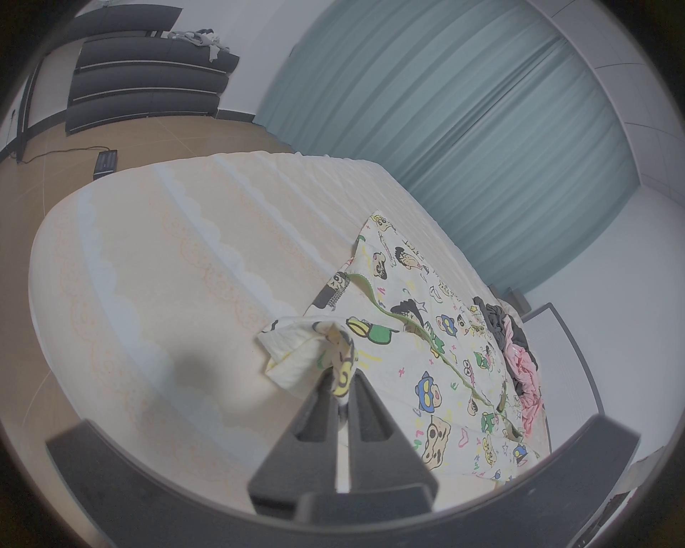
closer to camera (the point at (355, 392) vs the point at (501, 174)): point at (355, 392)
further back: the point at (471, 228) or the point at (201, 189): point at (471, 228)
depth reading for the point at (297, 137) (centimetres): 146.9
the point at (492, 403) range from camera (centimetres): 22.8
